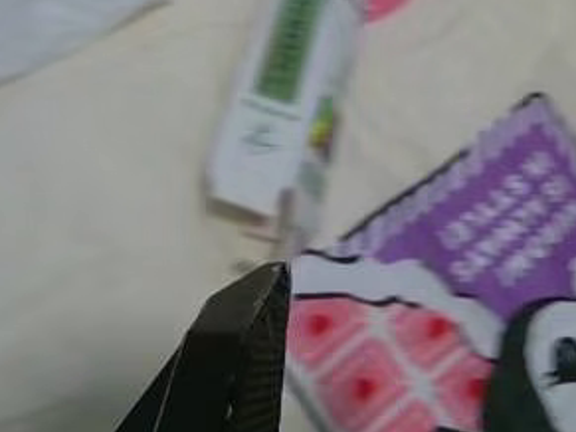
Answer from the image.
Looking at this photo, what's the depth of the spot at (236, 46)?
32.2 cm
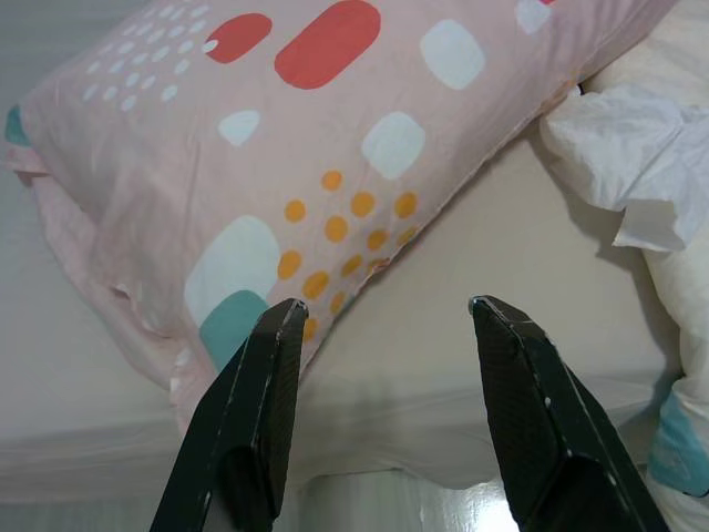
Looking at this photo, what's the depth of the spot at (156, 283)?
28.7 cm
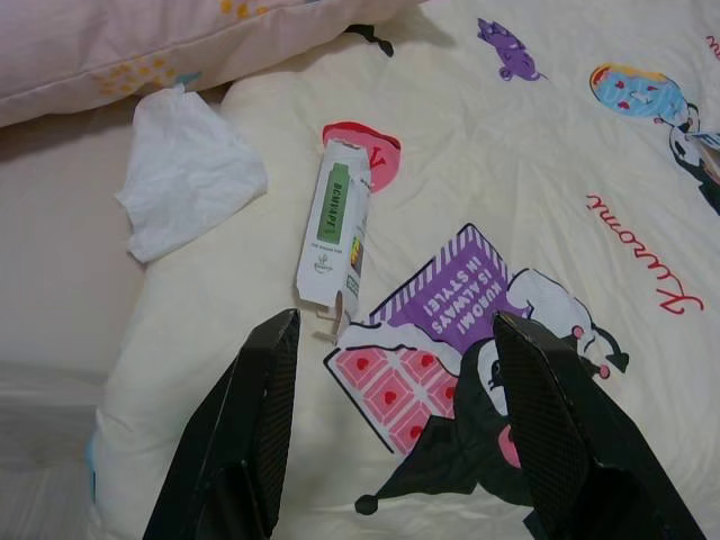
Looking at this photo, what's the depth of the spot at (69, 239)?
31.5 cm
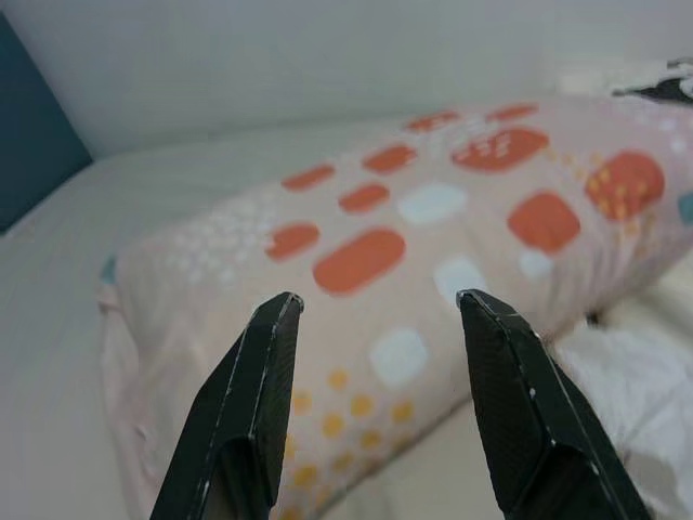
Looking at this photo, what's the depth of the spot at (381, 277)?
32.7 cm
